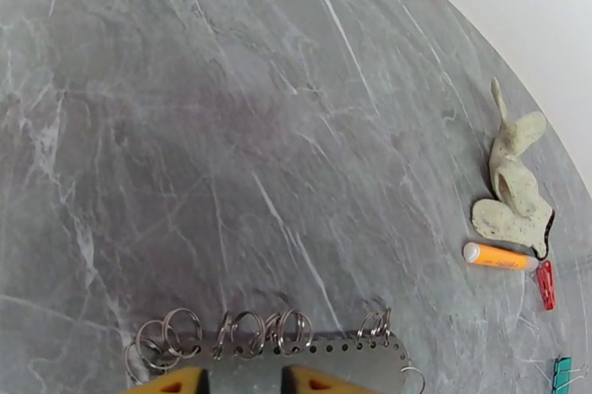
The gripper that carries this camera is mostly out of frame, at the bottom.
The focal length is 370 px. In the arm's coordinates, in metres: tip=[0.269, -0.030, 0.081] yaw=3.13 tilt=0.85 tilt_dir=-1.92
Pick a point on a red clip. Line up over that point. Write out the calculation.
Red clip: pixel (545, 278)
Spot straight below the gripper: (194, 349)
Offset right in the picture ≈ 0.368 m
Offset up in the picture ≈ 0.023 m
Picture right, in the arm's axes = (cos(yaw), sin(yaw)) = (cos(3.13), sin(3.13)) = (-1.000, 0.012)
Picture up, in the arm's axes = (-sin(yaw), cos(yaw)) = (-0.012, -1.000)
Move = offset right · picture right + offset up · picture up = 0.368 · (-1.000, 0.012) + 0.023 · (-0.012, -1.000) = (-0.368, -0.019) m
Goal = tip + move = (0.269, -0.030) + (-0.368, -0.019) = (-0.099, -0.049) m
Distance to move = √((-0.368)² + (-0.019)²) = 0.368 m
Lined up before moving (within 0.02 m)? 0.368 ≥ 0.02, so no
